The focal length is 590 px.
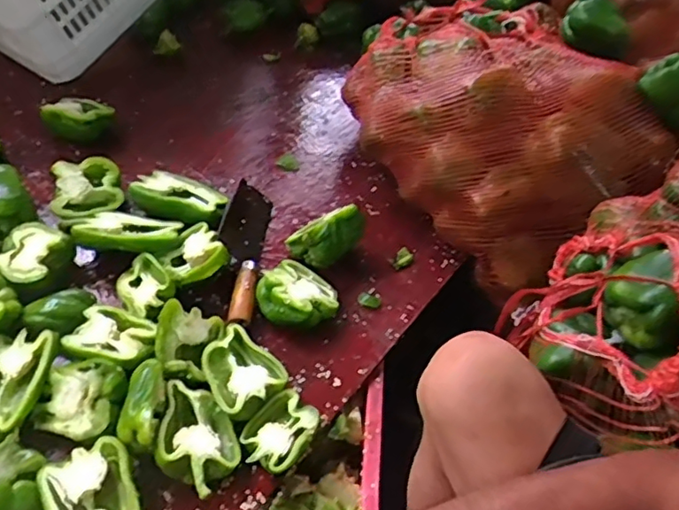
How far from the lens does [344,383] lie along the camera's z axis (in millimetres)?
659

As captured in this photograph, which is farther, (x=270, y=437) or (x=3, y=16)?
(x=3, y=16)

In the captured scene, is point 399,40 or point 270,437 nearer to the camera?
point 270,437

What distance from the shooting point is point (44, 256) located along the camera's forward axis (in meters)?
0.693

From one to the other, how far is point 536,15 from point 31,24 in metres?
0.727

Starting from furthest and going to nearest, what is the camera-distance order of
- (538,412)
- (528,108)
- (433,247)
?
(433,247), (528,108), (538,412)

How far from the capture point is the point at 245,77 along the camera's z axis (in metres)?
1.021

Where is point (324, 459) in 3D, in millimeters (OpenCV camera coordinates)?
(-16, 218, 632)

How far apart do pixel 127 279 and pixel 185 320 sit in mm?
107

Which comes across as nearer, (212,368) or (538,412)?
(538,412)

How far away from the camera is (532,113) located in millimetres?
722

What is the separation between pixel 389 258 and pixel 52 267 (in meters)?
0.407

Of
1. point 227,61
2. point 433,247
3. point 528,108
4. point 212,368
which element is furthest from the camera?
point 227,61

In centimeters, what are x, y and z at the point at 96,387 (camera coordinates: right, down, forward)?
(-23.9, 13.0, 58.8)

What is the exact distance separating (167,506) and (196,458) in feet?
0.176

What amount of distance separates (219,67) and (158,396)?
0.624m

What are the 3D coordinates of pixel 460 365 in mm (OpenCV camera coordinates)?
(92, 83, 444)

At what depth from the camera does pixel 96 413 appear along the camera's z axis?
581 millimetres

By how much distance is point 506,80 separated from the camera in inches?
28.55

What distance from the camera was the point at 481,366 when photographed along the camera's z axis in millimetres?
442

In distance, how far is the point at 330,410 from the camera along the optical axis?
0.638 meters

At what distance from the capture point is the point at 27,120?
89.0 cm

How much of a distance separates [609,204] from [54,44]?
31.63 inches
